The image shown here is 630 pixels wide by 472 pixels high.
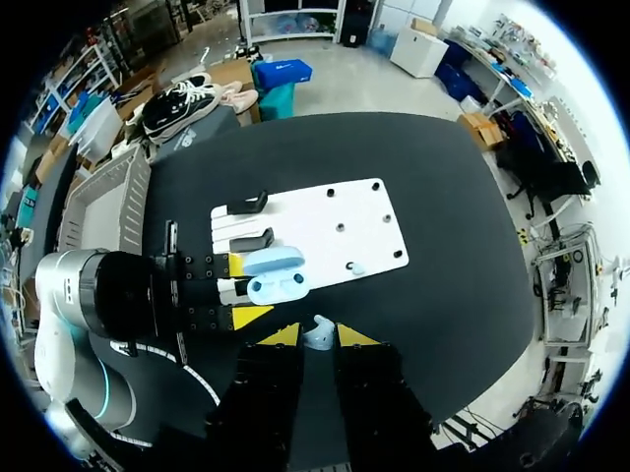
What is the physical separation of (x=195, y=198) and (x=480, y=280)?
0.572m

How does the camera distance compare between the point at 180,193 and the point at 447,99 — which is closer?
the point at 180,193

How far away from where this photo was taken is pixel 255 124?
1.222 ft

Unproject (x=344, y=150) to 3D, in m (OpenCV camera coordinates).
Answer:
(0.047, -0.183, 0.364)

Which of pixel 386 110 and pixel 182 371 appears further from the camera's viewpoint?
pixel 386 110

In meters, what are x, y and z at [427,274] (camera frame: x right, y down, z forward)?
(0.183, 0.047, 0.315)

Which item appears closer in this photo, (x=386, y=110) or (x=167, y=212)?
(x=167, y=212)

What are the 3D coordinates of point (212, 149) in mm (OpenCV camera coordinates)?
(-220, -199, 352)

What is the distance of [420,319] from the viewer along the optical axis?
0.979 ft

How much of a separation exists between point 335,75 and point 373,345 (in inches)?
89.06

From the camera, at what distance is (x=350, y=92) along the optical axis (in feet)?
4.758

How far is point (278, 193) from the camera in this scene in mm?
333

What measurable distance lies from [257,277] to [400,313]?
24.1cm

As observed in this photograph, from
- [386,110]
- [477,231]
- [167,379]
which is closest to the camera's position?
[167,379]

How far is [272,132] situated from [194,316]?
0.365 m

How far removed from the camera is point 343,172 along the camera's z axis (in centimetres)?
35.0

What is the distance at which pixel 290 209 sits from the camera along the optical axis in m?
0.319

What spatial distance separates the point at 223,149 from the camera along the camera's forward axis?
352 mm

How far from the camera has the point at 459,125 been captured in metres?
0.434

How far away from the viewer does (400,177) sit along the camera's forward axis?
0.358m

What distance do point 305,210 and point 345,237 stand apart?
0.074 meters

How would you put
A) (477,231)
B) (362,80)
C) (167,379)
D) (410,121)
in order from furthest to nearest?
(362,80)
(410,121)
(477,231)
(167,379)

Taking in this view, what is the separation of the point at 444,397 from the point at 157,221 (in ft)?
2.128
